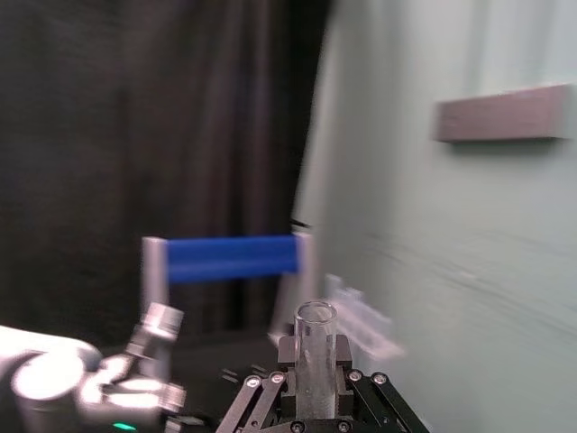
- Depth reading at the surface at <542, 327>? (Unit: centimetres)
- 58.9 centimeters or so.
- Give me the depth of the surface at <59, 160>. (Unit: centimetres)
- It's about 106.2 centimeters away.
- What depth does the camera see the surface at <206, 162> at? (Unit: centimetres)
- Its depth is about 108.3 centimeters.
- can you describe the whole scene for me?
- a black gripper at the bottom is holding a clear tube upright in front of a pale wall and a dark curtain. behind it there's a blurry blue bar between two light posts, with some shiny white and silver equipment at the lower left. a brownish-pink block sticks out from the wall on the right.
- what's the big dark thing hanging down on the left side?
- a black curtain
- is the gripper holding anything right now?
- yes, it's holding a clear, see-through tube upright between its black fingers.
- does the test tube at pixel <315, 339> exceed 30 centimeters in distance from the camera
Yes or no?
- no
